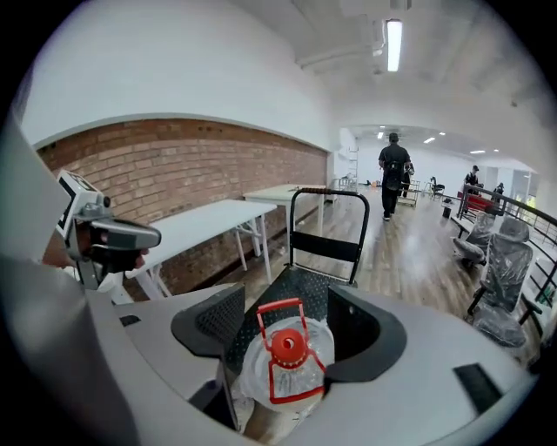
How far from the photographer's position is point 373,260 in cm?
131.1

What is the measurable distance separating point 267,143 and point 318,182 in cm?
185.0

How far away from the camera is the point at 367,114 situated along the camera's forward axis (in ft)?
7.487

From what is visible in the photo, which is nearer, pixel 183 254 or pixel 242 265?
pixel 183 254

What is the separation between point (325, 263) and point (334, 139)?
3192mm

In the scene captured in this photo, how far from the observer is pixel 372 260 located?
132.0 cm

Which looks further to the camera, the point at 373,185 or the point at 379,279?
the point at 373,185

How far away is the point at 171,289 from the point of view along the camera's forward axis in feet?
2.654

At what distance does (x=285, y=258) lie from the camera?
1.504 metres

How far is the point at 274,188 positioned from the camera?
1.532 meters

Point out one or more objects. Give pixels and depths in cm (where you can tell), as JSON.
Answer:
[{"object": "cart", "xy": [299, 287], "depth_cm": 89.7}, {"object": "person", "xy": [394, 174], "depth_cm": 191.6}, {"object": "jug", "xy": [282, 366]}]

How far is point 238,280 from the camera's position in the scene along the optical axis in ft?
3.913

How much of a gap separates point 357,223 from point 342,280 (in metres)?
1.722

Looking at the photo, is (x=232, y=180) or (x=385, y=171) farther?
(x=385, y=171)

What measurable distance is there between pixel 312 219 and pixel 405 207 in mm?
2966

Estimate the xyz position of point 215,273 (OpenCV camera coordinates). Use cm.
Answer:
(-67.3, 50.9, 115.4)

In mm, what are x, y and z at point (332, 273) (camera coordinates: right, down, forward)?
(479, 511, 1224)

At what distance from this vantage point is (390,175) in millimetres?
1977
